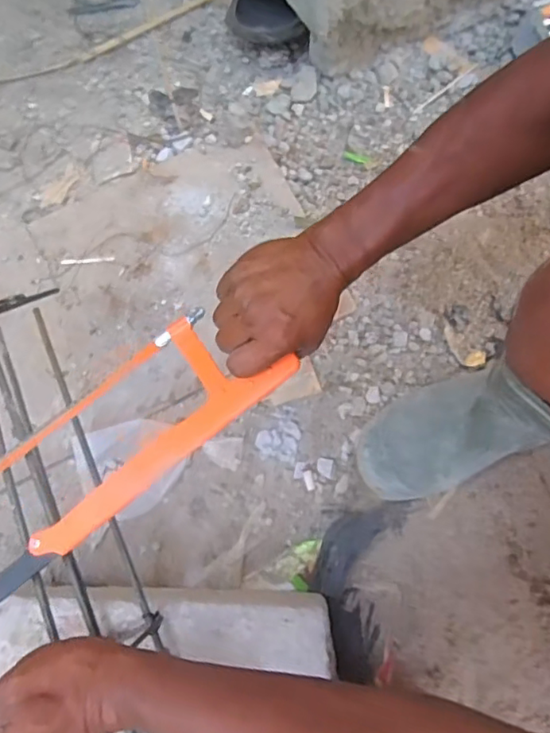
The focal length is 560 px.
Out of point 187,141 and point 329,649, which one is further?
point 187,141

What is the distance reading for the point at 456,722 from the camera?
32.0cm

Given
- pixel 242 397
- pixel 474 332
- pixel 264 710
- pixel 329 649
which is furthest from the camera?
pixel 474 332

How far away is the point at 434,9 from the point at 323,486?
24.56 inches

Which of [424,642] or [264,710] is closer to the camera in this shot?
[264,710]

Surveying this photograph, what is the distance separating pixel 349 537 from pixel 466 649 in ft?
0.490

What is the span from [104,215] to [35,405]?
258 millimetres

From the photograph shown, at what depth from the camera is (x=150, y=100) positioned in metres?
0.784

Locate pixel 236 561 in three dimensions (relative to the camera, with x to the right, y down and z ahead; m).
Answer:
(-0.037, 0.193, 0.622)

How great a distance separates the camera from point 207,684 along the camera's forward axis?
387 mm

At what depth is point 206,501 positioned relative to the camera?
0.663m

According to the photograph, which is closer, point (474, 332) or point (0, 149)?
point (474, 332)

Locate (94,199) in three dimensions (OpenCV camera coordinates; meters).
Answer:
(-0.246, -0.237, 0.760)

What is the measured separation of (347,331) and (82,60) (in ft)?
1.869

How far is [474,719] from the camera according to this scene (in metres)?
0.322

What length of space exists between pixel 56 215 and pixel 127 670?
57.7cm

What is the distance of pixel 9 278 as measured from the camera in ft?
2.431

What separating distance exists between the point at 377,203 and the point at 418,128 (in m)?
0.390

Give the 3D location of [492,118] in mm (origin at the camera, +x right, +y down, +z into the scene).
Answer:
(153, -175, 361)

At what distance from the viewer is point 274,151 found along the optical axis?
0.731m

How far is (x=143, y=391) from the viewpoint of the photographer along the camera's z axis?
0.690 metres

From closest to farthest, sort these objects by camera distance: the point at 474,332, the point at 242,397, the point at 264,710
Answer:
1. the point at 264,710
2. the point at 242,397
3. the point at 474,332

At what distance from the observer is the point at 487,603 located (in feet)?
1.924
